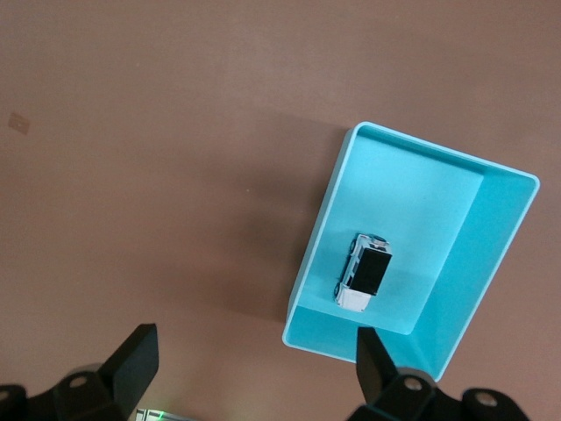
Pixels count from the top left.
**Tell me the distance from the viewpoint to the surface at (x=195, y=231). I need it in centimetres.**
53.7 centimetres

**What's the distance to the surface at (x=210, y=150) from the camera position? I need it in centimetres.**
50.5 centimetres

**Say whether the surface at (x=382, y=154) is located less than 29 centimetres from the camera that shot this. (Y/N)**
N

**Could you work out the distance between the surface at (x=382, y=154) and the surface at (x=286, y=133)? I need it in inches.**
5.7 inches

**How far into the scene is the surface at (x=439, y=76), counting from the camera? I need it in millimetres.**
476 millimetres

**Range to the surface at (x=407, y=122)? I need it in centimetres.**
49.2 centimetres

